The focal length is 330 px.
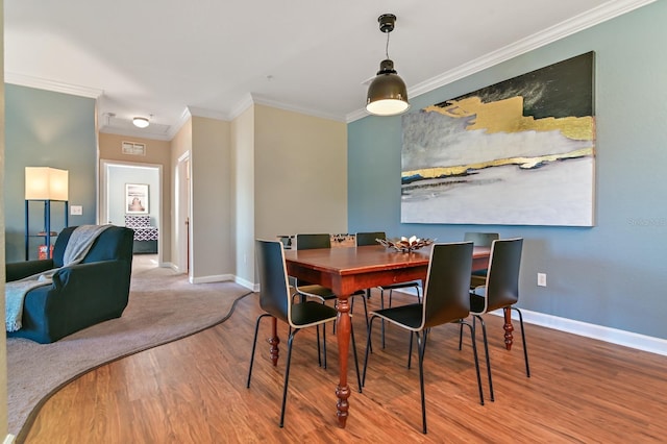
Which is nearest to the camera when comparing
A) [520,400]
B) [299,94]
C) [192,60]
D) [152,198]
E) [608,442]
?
[608,442]

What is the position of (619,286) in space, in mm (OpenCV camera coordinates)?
(2219, 497, 2525)

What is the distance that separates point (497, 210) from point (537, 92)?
3.65 feet

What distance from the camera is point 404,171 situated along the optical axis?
13.8ft

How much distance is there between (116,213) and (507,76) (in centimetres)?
1013

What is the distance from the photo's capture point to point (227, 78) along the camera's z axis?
3838 millimetres

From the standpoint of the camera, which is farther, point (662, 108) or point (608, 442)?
point (662, 108)

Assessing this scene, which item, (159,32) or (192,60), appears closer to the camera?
(159,32)

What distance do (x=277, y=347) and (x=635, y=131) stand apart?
3.07m

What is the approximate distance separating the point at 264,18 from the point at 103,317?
3003 millimetres

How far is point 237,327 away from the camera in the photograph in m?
2.96

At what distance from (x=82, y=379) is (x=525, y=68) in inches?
167

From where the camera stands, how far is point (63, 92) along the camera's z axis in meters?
4.02

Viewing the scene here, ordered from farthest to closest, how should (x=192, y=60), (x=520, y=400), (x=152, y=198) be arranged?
(x=152, y=198) → (x=192, y=60) → (x=520, y=400)

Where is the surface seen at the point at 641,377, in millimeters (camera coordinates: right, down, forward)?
(1883, 953, 1991)

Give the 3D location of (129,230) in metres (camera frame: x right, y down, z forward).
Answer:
(-1.99, 0.09, 3.18)

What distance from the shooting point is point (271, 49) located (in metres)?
3.18

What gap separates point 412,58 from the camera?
3.34 m

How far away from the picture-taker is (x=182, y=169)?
5.71 m

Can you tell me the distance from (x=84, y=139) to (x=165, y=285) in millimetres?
2200

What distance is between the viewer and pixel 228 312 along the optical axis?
340cm

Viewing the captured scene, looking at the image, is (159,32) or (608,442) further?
(159,32)

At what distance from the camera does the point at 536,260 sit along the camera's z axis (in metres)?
3.02
